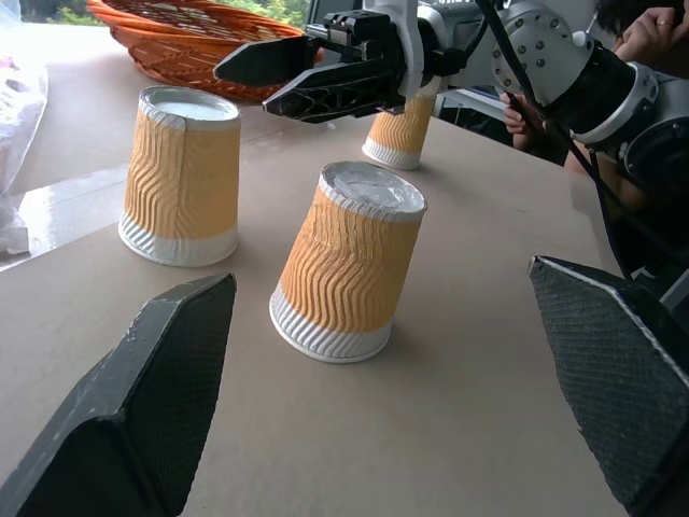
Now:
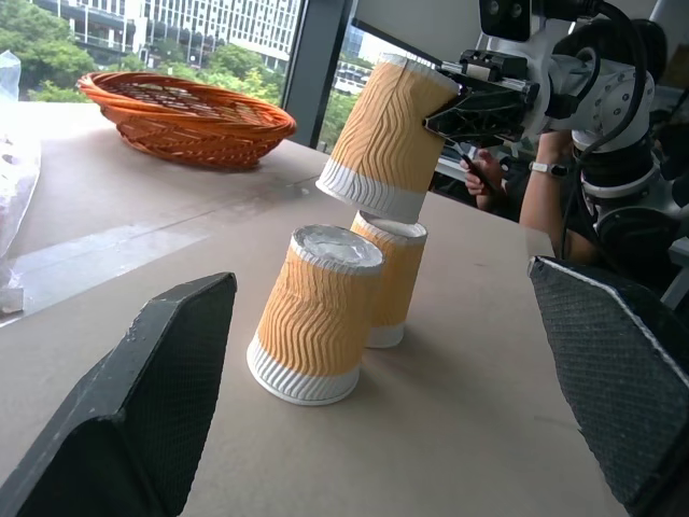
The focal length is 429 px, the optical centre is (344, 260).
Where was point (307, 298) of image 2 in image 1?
[337, 247]
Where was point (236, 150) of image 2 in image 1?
hidden
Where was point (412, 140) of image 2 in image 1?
moved
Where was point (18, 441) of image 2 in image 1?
[23, 396]
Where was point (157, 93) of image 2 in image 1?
[172, 14]
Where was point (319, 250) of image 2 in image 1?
[351, 191]
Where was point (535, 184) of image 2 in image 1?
hidden
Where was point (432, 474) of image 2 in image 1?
[469, 443]
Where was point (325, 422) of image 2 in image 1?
[354, 382]
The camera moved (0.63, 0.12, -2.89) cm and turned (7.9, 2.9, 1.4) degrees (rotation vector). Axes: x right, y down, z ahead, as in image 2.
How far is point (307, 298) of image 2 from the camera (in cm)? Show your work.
Match in image 1: (337, 247)
Lens distortion: small
With the camera's turn undone = (337, 247) rotated by (-7.9, -2.9, -1.4) degrees = (316, 307)
Parallax in x = 316 - 307 = 9 px, too small to triangulate
Depth by eye ≈ 22.4 cm
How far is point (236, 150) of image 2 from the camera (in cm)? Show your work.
Match in image 1: hidden, so can't triangulate
Depth by eye ≈ 54.0 cm
